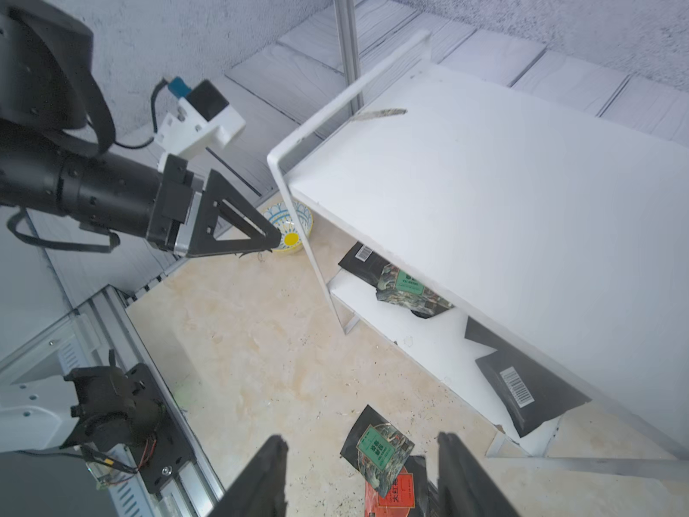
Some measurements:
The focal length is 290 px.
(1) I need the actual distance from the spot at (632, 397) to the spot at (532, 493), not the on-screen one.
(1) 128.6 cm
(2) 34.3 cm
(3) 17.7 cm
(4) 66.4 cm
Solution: 2
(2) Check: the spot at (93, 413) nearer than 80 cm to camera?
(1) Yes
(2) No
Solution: 1
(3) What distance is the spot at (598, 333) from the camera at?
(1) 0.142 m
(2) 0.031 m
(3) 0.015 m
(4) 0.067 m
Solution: 1
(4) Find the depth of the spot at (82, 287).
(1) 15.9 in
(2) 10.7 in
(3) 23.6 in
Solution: 3
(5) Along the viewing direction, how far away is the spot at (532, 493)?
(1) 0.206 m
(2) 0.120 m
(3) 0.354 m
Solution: 3
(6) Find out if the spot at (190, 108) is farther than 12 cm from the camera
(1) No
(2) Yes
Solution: 2
